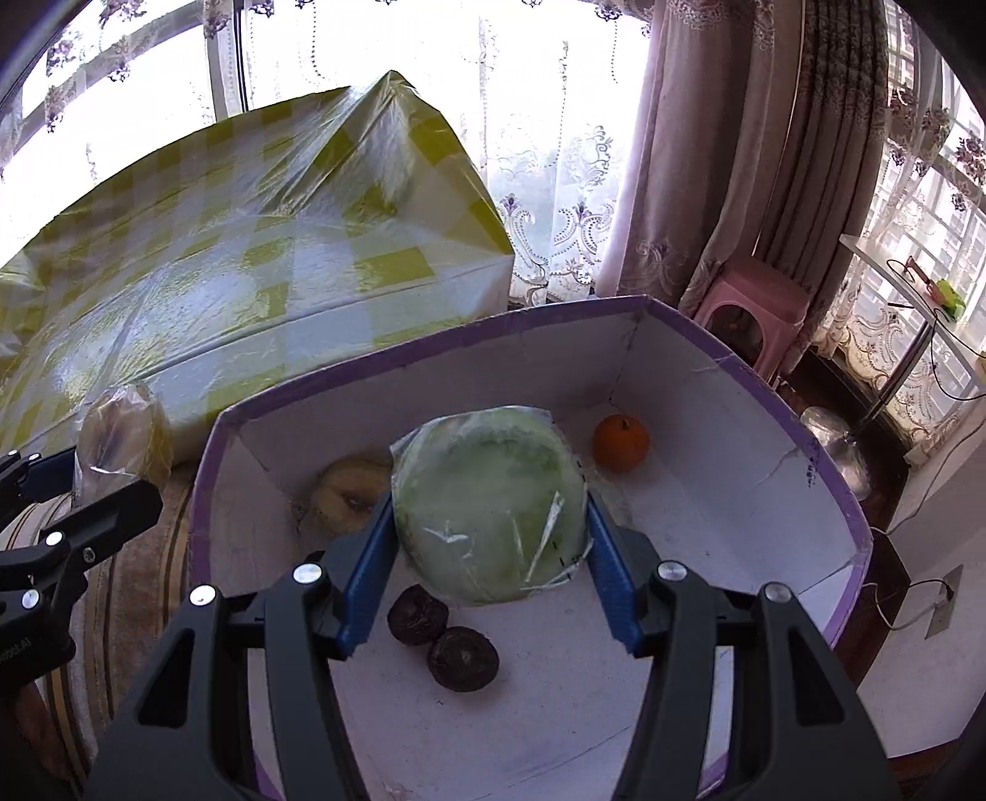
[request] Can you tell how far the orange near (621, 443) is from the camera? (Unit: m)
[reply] ~0.272 m
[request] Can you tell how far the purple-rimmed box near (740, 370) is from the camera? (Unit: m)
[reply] ~0.214 m
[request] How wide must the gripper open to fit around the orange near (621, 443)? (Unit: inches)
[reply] ~1.8 in
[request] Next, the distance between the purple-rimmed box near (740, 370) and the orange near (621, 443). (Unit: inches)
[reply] ~4.1 in
